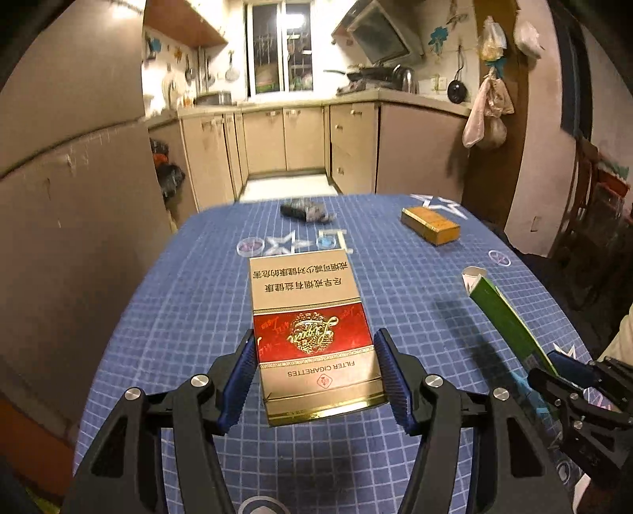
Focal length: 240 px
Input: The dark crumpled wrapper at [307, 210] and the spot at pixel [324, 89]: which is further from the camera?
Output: the spot at pixel [324, 89]
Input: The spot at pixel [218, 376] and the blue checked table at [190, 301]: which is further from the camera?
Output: the blue checked table at [190, 301]
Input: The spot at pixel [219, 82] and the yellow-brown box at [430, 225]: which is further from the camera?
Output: the spot at pixel [219, 82]
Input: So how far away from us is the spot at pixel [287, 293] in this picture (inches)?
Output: 4.7in
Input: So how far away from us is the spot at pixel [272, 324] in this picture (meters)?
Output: 0.109m
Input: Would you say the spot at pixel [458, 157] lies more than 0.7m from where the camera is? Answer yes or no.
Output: yes
